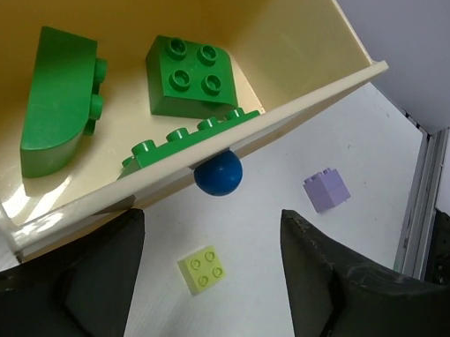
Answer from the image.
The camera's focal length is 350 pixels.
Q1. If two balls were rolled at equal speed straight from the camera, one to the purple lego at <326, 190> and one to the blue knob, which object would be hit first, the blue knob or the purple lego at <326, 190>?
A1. the blue knob

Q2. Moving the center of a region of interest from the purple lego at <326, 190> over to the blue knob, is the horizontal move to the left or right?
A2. left

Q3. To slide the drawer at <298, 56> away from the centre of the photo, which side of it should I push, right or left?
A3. left

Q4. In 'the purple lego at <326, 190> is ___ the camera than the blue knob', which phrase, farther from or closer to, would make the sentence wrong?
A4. closer to

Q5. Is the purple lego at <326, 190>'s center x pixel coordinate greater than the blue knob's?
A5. yes

